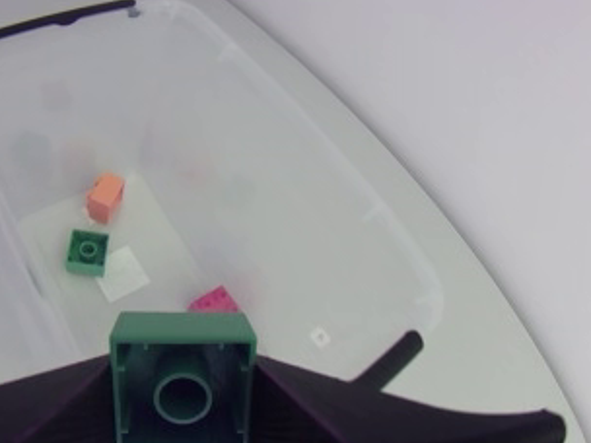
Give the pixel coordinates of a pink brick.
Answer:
(212, 302)

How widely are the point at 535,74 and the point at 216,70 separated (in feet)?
1.138

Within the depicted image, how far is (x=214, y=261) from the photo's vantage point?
0.366m

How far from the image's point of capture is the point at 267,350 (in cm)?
35.7

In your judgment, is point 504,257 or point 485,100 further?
point 504,257

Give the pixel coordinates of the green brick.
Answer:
[181,381]

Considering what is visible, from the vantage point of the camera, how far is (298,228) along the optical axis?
28.7 cm

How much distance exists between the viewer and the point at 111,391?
8.3 cm

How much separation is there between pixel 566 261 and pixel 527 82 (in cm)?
21.0

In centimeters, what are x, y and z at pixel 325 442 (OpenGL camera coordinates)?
(0.5, -2.8, -5.2)

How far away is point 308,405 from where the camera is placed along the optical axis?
0.062 meters

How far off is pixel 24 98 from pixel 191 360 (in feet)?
0.824

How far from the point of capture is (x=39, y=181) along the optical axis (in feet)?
1.047

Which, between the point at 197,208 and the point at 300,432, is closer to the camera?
the point at 300,432

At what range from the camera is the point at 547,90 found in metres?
0.410

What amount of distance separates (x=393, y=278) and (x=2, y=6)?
0.607m

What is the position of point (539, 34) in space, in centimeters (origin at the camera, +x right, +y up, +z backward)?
(27.0, 19.5, -38.8)

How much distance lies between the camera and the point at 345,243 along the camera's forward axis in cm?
26.6

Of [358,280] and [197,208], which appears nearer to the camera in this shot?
[358,280]
